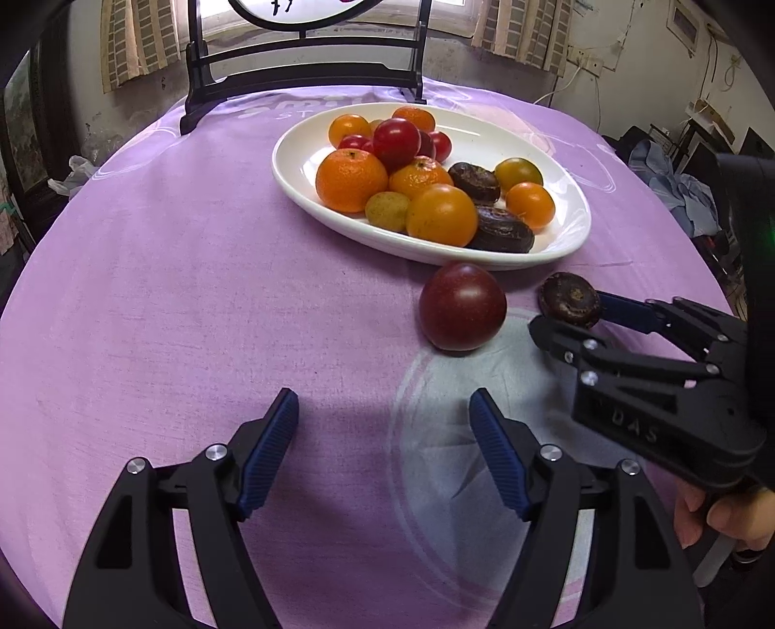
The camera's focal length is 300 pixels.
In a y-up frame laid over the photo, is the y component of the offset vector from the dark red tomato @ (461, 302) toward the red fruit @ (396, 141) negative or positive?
positive

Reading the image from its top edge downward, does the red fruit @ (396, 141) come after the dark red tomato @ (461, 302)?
no

